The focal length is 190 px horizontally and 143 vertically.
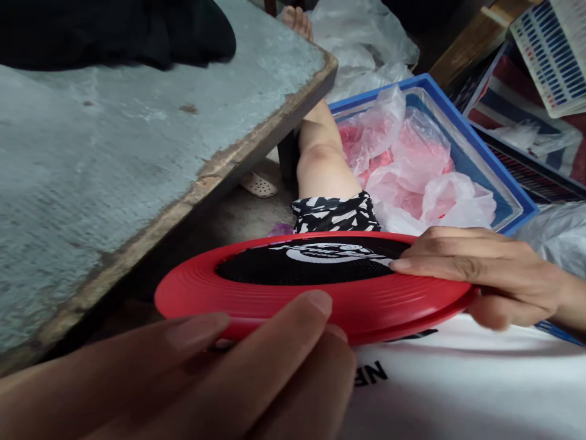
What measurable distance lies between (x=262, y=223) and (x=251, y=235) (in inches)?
3.45

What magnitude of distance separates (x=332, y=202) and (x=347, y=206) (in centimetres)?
3.2

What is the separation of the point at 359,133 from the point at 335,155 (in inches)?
9.30

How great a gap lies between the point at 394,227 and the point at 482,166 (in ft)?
2.172

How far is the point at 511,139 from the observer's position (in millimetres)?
779

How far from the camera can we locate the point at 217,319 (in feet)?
0.429

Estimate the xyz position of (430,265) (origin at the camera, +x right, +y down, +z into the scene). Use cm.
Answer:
(8.5, 3.8, 10.5)

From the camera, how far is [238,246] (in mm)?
305

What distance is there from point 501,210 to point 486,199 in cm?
43.2

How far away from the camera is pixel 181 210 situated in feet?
0.911

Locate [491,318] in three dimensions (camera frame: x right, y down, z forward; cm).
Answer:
(10.1, 6.7, 7.8)

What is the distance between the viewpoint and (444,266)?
0.101m

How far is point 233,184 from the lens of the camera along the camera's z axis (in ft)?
1.081

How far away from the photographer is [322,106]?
52.6 centimetres

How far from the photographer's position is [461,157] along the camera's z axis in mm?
674

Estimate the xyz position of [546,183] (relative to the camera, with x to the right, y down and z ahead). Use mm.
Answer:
(1178, -231, 657)

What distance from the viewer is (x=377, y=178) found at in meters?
0.484

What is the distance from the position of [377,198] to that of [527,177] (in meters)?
0.890
